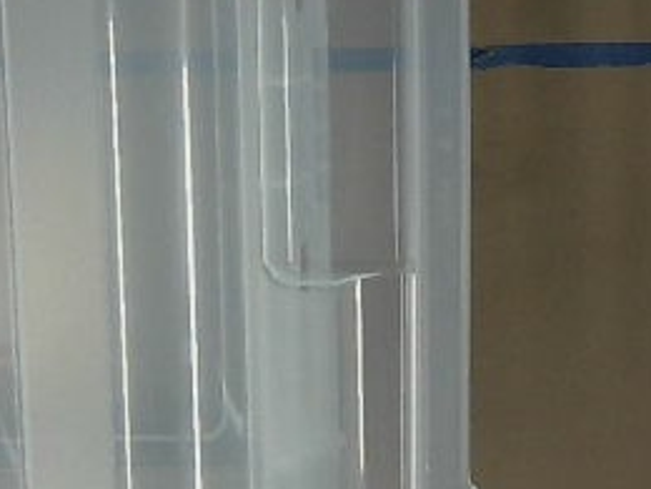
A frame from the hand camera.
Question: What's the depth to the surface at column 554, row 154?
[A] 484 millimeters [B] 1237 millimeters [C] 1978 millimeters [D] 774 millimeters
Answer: A

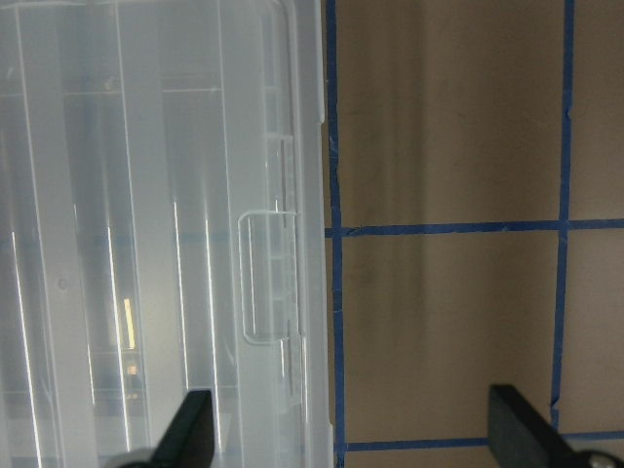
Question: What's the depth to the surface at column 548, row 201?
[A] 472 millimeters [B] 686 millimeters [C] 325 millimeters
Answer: A

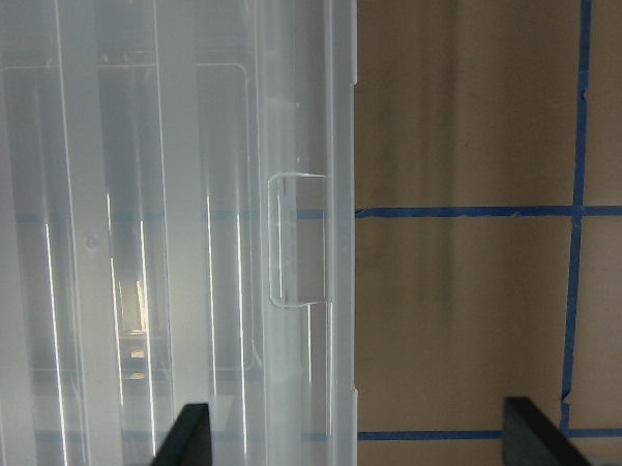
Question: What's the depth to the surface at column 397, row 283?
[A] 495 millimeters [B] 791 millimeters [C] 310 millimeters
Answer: A

